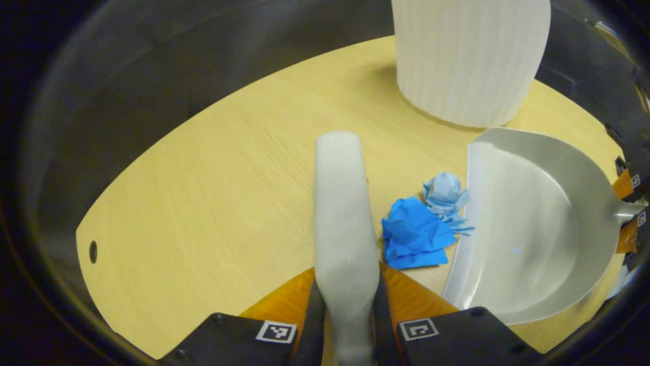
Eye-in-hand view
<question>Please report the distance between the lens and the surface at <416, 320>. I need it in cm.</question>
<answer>6.5</answer>
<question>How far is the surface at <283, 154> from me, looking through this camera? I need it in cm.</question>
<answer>22.3</answer>
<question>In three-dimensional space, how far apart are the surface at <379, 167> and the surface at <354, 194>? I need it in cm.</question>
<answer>8.0</answer>
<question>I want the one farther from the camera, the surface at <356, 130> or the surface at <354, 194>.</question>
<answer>surface at <356, 130></answer>
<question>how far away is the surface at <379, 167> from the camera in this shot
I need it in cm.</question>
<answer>19.4</answer>
